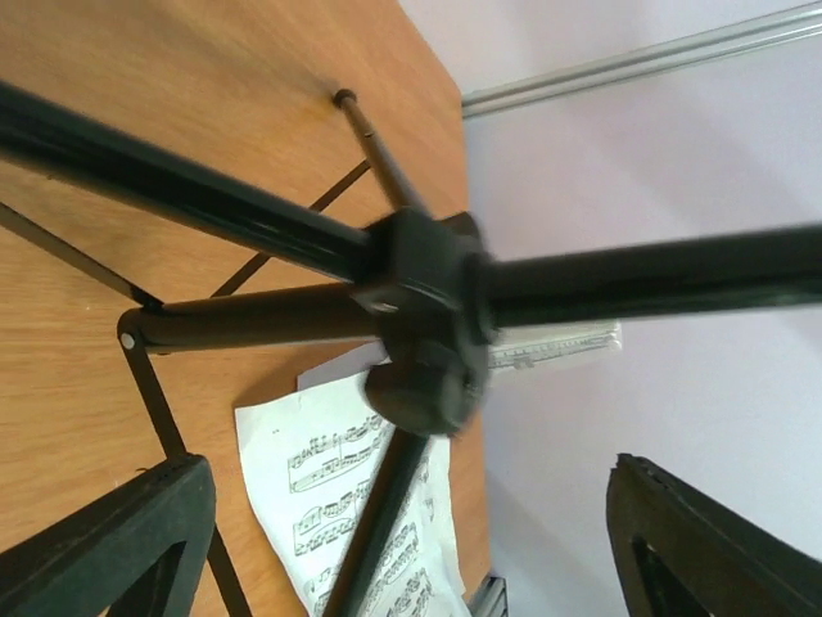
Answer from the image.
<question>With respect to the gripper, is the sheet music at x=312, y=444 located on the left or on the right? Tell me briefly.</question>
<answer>Left, as far as I can tell.</answer>
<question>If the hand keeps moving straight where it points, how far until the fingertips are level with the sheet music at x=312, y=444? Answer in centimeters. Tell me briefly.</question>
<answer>Around 17.6 centimeters forward.</answer>
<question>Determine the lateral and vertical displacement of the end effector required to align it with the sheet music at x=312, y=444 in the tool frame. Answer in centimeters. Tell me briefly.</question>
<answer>Move the gripper 6.3 centimeters left and 14.6 centimeters down.</answer>
